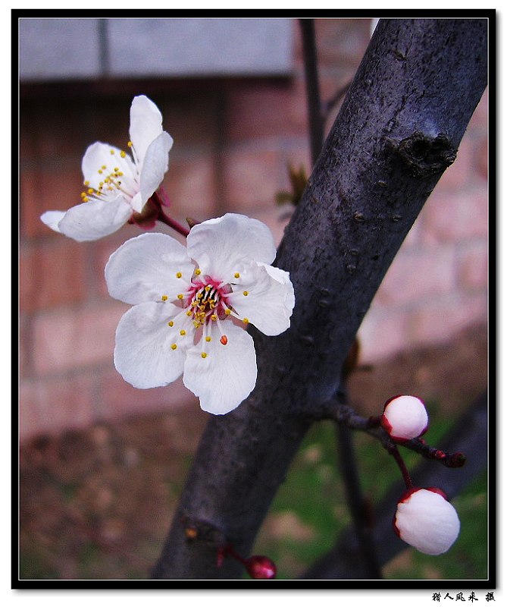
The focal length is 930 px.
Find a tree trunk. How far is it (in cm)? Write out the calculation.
Position in the image: (330, 273)
Edge pixels: (190, 577), (448, 19)
Apparent size = √((448 − 190)² + (577 − 19)²) = 615 px
True size ≈ 8.5 cm
Depth = focal length × true size ÷ apparent size = 930 × 8.5 ÷ 615 = 12.9 cm
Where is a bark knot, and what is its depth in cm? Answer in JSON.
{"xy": [426, 153], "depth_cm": 12.5}
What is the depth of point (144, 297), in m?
0.13
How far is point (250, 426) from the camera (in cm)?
13.7
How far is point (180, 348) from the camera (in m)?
0.13
